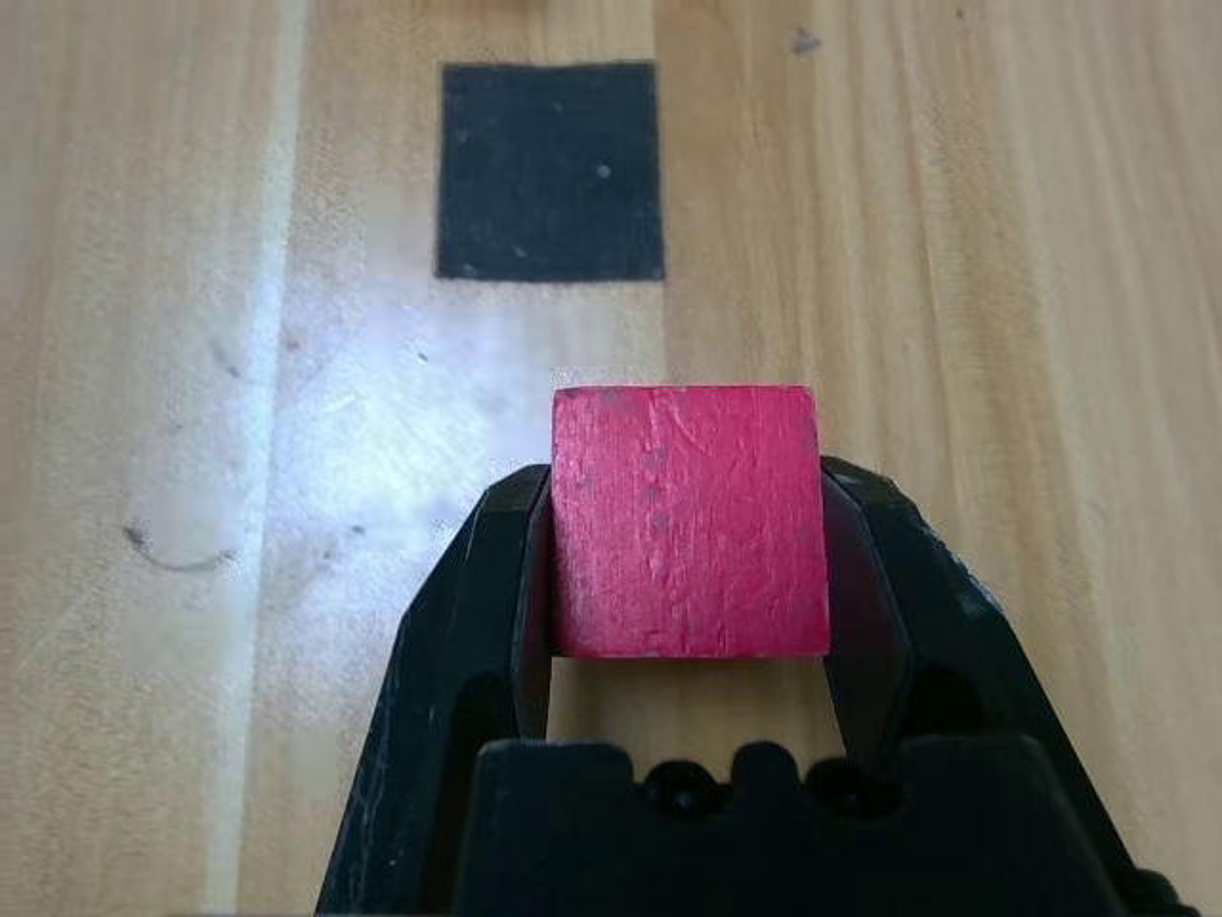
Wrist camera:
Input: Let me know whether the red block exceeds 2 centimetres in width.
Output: Yes
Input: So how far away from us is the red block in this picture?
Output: Roughly 10.9 centimetres.
